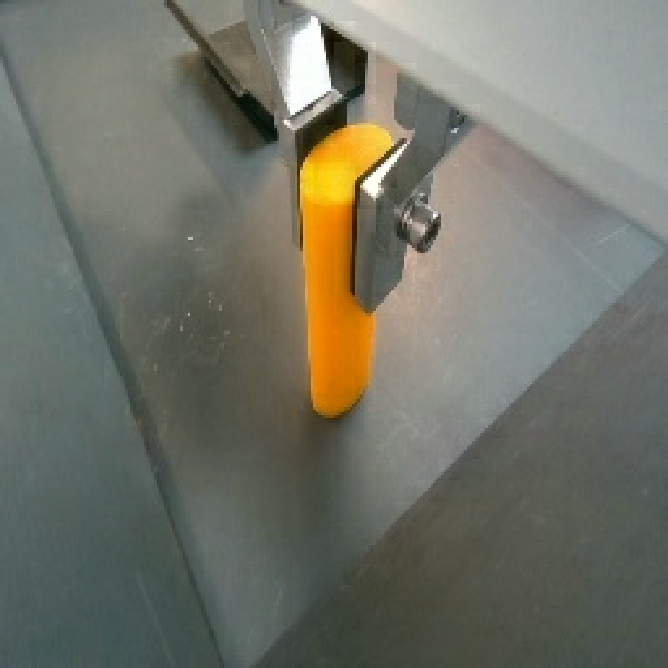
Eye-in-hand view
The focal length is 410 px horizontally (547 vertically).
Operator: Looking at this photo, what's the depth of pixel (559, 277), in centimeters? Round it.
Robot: The depth is 24cm.
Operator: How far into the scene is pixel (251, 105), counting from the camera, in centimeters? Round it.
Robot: 27cm.
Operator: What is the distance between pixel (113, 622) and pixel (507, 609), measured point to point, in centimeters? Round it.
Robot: Around 12cm, point to point.
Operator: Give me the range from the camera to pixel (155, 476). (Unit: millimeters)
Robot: Pixel (155, 476) sits about 173mm away.
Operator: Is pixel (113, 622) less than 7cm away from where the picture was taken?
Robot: no
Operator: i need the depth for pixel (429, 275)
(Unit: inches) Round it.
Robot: Pixel (429, 275) sits about 9in away.
